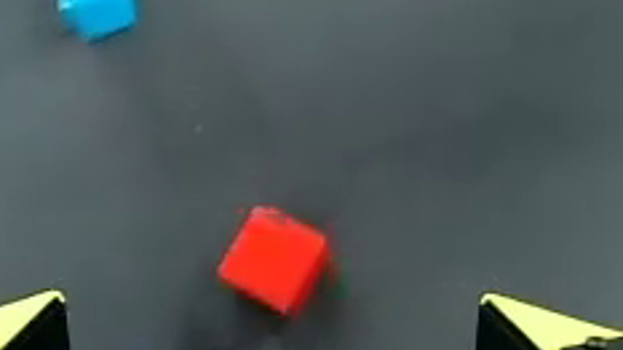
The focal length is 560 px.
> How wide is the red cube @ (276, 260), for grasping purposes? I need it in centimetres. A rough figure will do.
Side to side, the width of the red cube @ (276, 260) is about 3 cm.
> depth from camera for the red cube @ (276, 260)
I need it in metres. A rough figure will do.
The distance between the lens and the red cube @ (276, 260) is 0.21 m.
